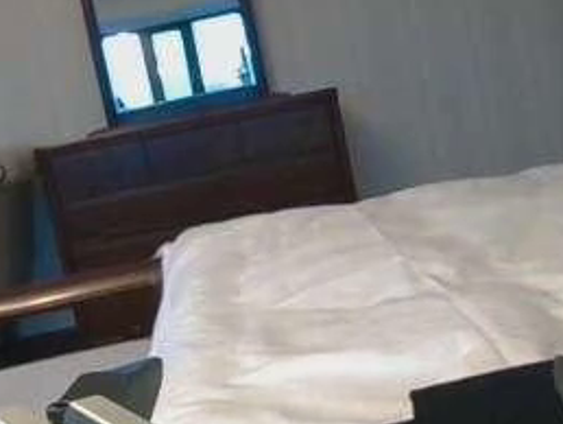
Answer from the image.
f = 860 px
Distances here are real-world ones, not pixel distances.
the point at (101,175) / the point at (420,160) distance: 141 centimetres
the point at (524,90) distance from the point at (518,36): 24 centimetres
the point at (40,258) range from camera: 362 centimetres
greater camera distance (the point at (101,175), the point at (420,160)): the point at (420,160)
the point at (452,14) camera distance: 375 centimetres
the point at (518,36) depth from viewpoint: 378 centimetres
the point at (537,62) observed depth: 380 centimetres
